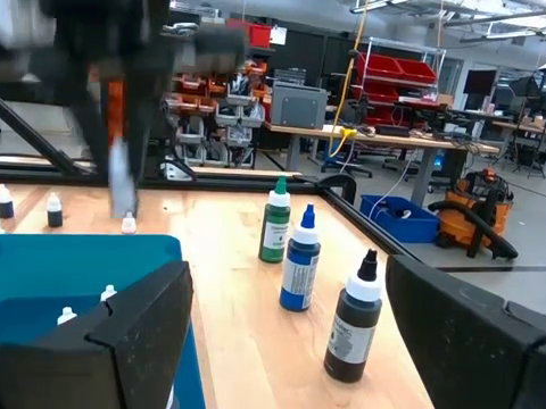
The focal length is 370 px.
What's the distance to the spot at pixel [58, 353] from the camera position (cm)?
Close to 4.3 cm.

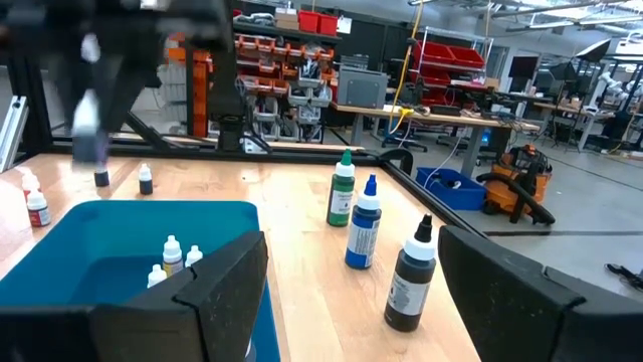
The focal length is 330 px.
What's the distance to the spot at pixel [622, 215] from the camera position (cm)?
Close to 294.1 cm.

